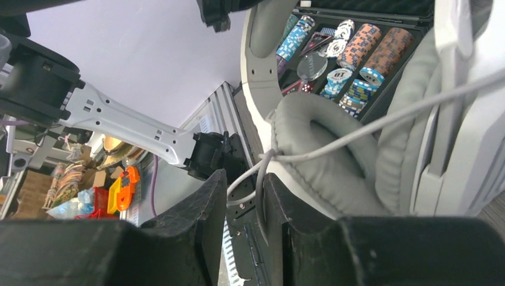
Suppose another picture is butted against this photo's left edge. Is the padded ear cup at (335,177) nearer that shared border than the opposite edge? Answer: no
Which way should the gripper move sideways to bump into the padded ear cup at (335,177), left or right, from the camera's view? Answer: right
